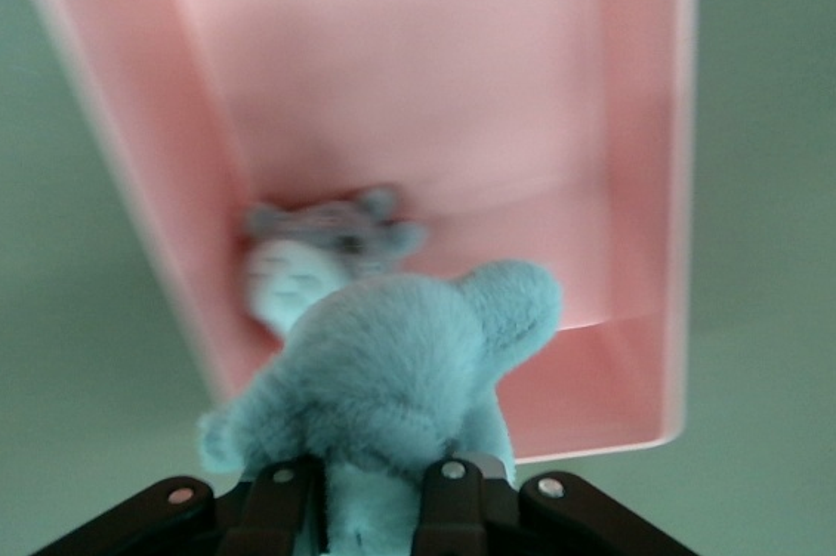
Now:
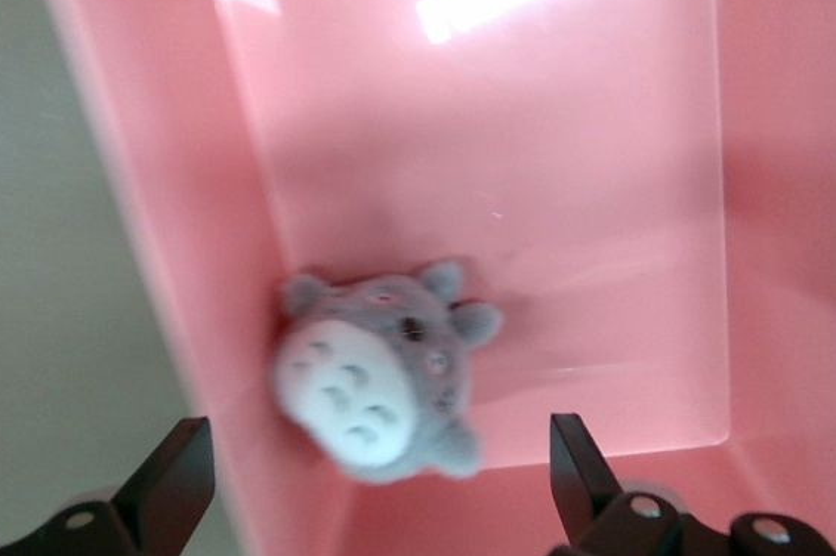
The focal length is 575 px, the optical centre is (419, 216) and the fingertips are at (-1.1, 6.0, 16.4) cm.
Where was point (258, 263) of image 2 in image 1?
[222, 193]
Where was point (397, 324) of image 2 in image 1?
[339, 241]
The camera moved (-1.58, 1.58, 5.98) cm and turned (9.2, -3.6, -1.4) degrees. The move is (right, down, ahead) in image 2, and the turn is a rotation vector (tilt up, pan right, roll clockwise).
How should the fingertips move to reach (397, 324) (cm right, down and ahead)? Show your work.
Same point in image 1: (339, 241)
Lens distortion: small
With the camera's turn undone = (339, 241) rotated by (-9.2, 3.6, 1.4) degrees = (373, 333)
Parallax in x = 373 − 397 = -24 px
Pixels from centre = 373 − 419 = -46 px
Depth = (focal length × move right − pixels from centre × move ahead) / parallax = (575 × (-1.58) − (-46) × 5.98) / (-24) = (-908.5 − (-275.08)) / (-24) = -633.42 / (-24) = 26.4 cm
Right of the camera = (x − centre x) × depth / focal length = (397 − 419) × 26.4 / 575 = -1.0 cm
Down from the camera = (y − centre y) × depth / focal length = (324 − 216) × 26.4 / 575 = 5.0 cm
From the fingertips = (right, down, depth) − fingertips = (-1.0, 5.0, 26.4) − (-1.1, 6.0, 16.4) = (0.1, -1.0, 10.0) cm
Between the fingers? no
